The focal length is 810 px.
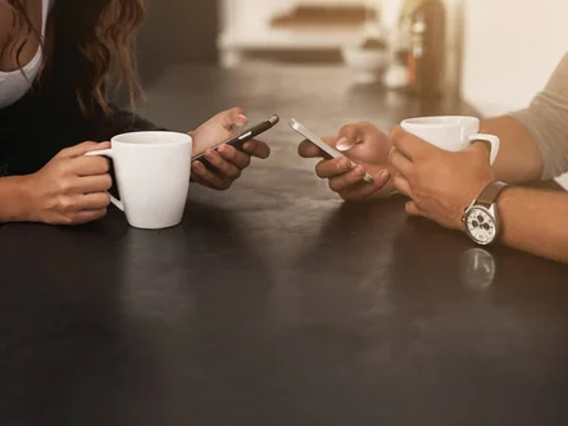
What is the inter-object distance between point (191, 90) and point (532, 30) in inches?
34.3

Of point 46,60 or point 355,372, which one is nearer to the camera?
point 355,372

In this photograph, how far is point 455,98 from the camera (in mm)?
2161

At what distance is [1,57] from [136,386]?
2.79 ft

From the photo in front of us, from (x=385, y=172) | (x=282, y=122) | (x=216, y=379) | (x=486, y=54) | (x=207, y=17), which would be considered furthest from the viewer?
(x=207, y=17)

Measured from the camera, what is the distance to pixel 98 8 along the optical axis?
1.40 m

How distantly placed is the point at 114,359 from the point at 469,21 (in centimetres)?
181

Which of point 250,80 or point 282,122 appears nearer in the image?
point 282,122

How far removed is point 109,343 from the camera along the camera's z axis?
0.61 metres

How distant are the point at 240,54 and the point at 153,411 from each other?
3.46 meters

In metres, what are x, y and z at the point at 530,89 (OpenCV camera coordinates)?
(0.54, -0.27, 1.78)

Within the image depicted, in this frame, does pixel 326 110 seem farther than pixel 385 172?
Yes

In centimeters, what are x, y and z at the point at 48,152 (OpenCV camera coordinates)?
(-40, -10, 138)

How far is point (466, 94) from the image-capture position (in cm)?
217

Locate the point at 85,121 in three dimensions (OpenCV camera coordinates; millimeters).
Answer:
(-345, -159, 1405)

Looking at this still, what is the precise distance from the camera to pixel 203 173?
1099mm

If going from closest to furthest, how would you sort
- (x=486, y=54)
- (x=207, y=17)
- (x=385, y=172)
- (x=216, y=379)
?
(x=216, y=379)
(x=385, y=172)
(x=486, y=54)
(x=207, y=17)

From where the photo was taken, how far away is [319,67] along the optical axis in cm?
280

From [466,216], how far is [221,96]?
1234 mm

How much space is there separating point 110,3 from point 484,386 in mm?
1064

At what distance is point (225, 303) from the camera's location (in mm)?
698

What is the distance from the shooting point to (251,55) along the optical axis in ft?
12.7

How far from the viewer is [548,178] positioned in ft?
4.10
